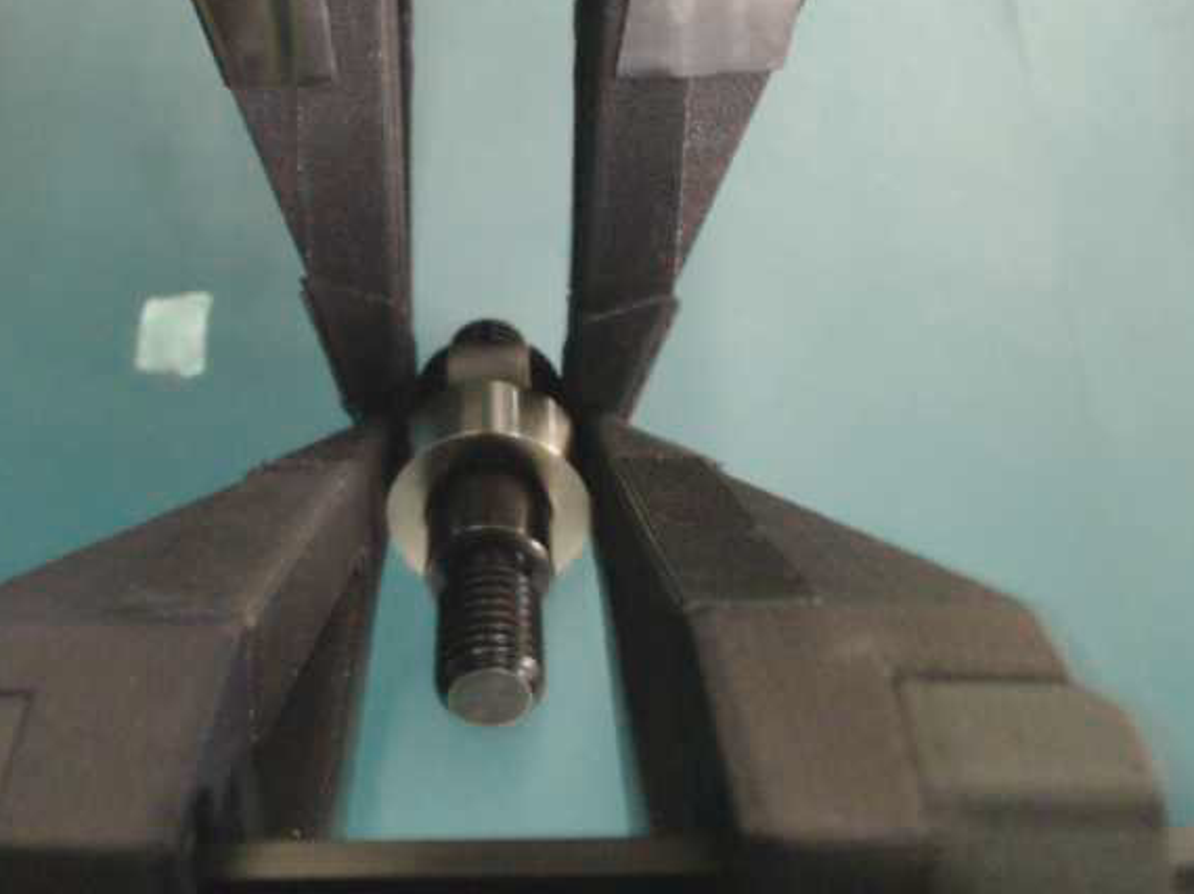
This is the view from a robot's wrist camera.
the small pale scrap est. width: 1.3 centimetres
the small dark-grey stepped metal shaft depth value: 13.7 centimetres
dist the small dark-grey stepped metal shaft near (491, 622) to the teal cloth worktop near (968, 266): 18.2 centimetres
